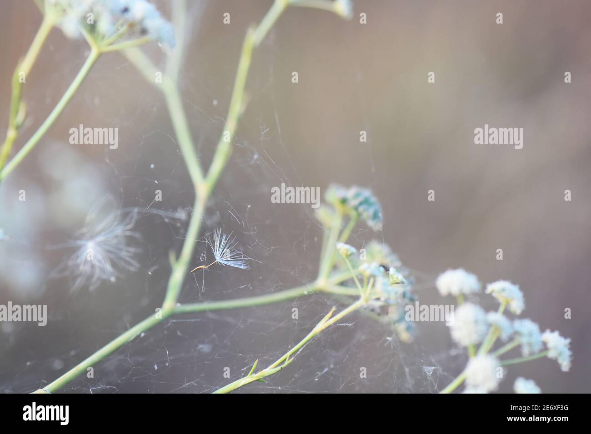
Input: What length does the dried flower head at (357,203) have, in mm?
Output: 15 mm.
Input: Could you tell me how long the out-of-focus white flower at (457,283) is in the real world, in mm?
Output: 11 mm.
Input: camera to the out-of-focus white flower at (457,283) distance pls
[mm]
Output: 141 mm.
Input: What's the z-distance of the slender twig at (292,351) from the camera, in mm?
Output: 128 mm.
